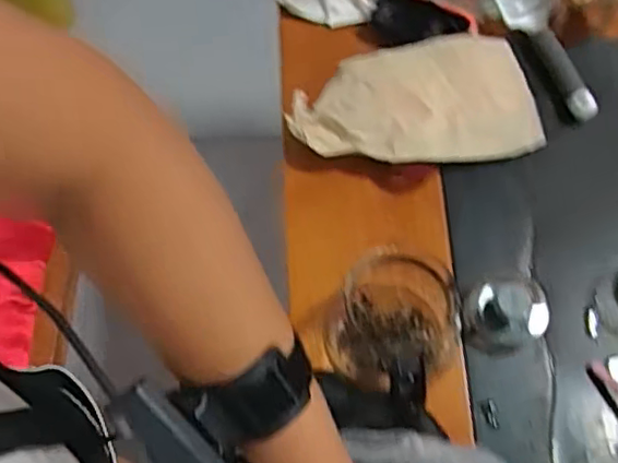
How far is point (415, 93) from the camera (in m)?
0.67
